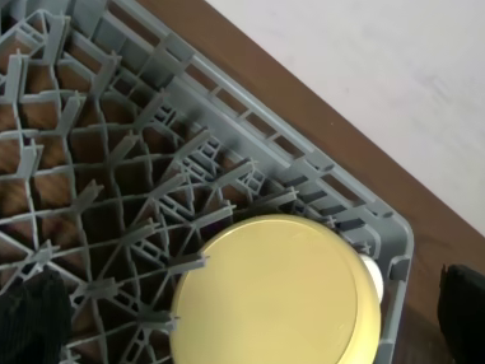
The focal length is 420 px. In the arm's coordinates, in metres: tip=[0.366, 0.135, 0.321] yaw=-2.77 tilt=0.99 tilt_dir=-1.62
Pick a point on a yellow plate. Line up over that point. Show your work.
Yellow plate: pixel (272, 295)
Going straight down, the gripper lands at: (45, 312)
Gap right in the picture ≈ 0.158 m
Gap up in the picture ≈ 0.016 m
Picture right, in the arm's axes = (cos(yaw), sin(yaw)) = (cos(-2.77), sin(-2.77)) = (-0.932, -0.363)
Picture up, in the arm's axes = (-sin(yaw), cos(yaw)) = (0.363, -0.932)
Move = gap right × picture right + gap up × picture up = 0.158 × (-0.932, -0.363) + 0.016 × (0.363, -0.932) = (-0.141, -0.072) m
Target = tip + move = (0.366, 0.135) + (-0.141, -0.072) = (0.225, 0.063) m
Length of the move = √((-0.141)² + (-0.072)²) = 0.158 m
Lined up before the move (within 0.02 m)? 0.158 ≥ 0.02, so no
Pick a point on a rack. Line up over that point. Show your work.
Rack: pixel (29, 206)
Going straight down, the gripper lands at: (45, 312)
Gap right in the picture ≈ -0.029 m
Gap up in the picture ≈ 0.085 m
Picture right, in the arm's axes = (cos(yaw), sin(yaw)) = (cos(-2.77), sin(-2.77)) = (-0.932, -0.363)
Picture up, in the arm's axes = (-sin(yaw), cos(yaw)) = (0.363, -0.932)
Move = gap right × picture right + gap up × picture up = -0.029 × (-0.932, -0.363) + 0.085 × (0.363, -0.932) = (0.058, -0.069) m
Target = tip + move = (0.366, 0.135) + (0.058, -0.069) = (0.424, 0.066) m
Length of the move = √(0.058² + (-0.069)²) = 0.090 m
Lined up before the move (within 0.02 m)? 0.090 ≥ 0.02, so no
